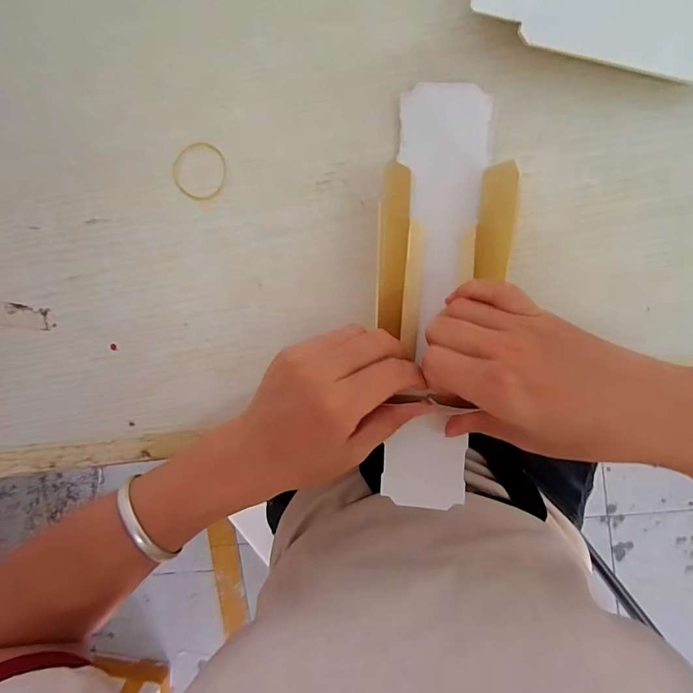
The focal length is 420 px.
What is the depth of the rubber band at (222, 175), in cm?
26.5
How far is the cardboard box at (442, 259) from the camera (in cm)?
24.4
